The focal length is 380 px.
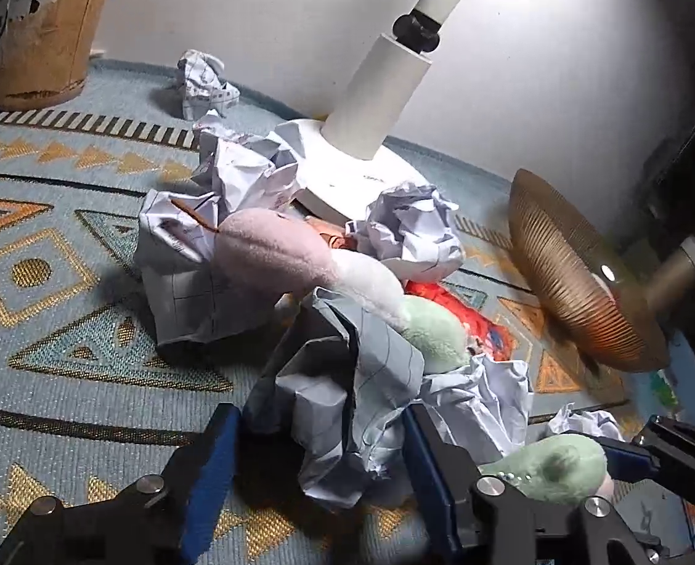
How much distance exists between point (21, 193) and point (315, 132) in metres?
0.225

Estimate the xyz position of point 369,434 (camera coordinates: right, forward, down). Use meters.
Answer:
(0.007, 0.103, 0.044)

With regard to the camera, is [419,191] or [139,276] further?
[419,191]

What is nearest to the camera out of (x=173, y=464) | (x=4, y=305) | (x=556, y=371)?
(x=173, y=464)

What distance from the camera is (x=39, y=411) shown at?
90 millimetres

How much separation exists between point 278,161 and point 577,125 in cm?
44.2

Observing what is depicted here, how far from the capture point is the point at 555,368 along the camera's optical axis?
27.9cm

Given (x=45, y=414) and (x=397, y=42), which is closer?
(x=45, y=414)

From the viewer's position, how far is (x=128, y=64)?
25.3 centimetres

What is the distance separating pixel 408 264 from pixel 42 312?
160 millimetres

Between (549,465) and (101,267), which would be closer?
(549,465)

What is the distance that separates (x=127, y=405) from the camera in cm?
11.0

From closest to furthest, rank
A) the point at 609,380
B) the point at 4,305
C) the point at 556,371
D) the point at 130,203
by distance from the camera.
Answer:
1. the point at 4,305
2. the point at 130,203
3. the point at 556,371
4. the point at 609,380

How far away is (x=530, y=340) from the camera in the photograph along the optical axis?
28.6cm

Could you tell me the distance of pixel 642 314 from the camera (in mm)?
372

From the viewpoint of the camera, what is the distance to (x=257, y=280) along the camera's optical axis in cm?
12.0

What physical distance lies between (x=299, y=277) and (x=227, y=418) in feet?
0.164

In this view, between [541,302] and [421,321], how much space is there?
9.68 inches

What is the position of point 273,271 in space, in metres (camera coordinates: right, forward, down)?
(-0.023, 0.119, -0.004)

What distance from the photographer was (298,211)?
235 mm

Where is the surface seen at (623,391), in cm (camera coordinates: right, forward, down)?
(33.2, 34.8, 11.9)

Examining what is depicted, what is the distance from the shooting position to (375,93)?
0.261 m

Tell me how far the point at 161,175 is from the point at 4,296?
11.8cm
